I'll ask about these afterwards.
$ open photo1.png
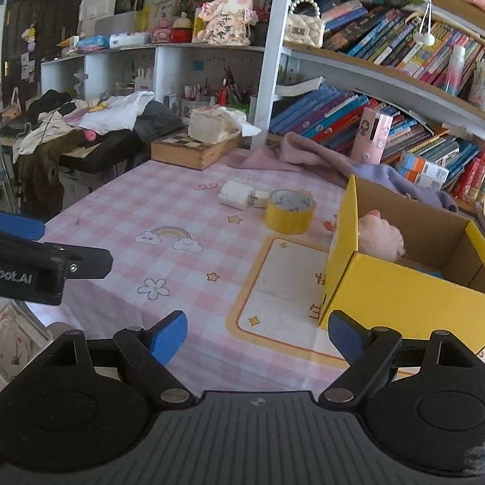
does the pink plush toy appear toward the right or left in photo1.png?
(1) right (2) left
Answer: 1
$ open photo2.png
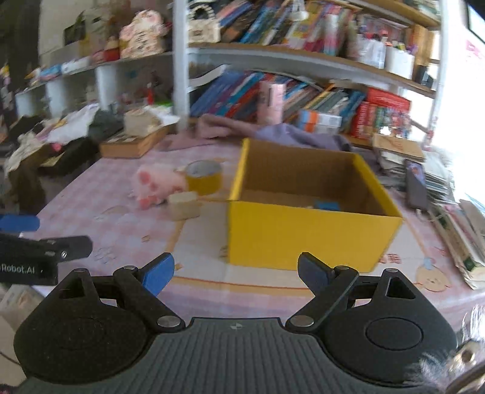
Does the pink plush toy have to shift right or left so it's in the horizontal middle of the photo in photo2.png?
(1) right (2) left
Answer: 1
